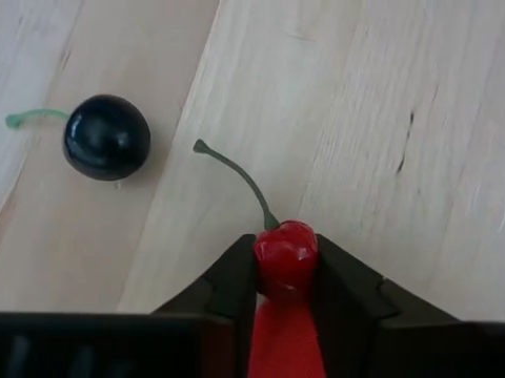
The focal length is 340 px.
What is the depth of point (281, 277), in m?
0.087
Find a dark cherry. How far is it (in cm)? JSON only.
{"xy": [106, 132], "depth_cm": 8.4}
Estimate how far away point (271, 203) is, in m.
0.099
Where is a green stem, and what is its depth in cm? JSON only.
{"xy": [200, 148], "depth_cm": 10.0}
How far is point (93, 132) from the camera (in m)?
0.083
